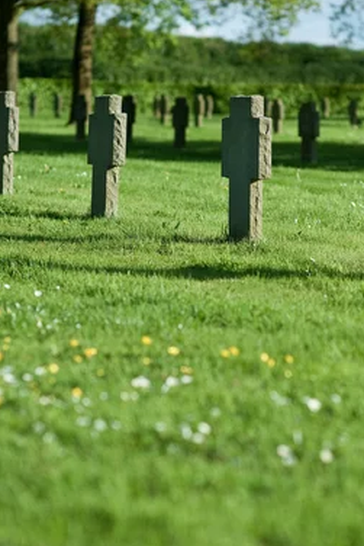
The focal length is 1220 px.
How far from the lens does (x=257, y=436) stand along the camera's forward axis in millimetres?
5141

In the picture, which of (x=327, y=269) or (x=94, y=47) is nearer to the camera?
(x=327, y=269)

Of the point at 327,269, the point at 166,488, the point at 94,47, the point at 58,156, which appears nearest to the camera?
the point at 166,488

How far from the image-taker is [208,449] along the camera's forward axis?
501 cm

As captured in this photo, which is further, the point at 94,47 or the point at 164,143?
the point at 94,47

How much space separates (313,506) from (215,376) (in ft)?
6.55

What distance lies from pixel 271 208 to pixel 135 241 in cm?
388

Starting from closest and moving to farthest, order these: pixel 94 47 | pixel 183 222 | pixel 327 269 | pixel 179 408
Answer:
pixel 179 408, pixel 327 269, pixel 183 222, pixel 94 47

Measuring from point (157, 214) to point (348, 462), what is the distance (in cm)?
936

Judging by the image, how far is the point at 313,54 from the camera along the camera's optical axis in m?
68.9

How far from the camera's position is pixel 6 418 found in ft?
17.6

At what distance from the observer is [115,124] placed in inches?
504

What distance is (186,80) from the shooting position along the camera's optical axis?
6289 centimetres

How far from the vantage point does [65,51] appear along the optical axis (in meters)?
64.5

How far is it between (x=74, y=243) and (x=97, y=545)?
7594 millimetres

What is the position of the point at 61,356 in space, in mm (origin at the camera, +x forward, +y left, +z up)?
(6702, 658, -456)

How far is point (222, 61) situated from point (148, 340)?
6191 centimetres

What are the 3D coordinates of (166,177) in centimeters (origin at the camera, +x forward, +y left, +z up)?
(1925, 25, 149)

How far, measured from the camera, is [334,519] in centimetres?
417

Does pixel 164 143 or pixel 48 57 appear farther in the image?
pixel 48 57

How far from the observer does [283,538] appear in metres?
4.01

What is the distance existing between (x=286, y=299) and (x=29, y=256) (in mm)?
2806

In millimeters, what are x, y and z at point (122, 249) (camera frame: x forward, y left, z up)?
(11122, 539, 217)
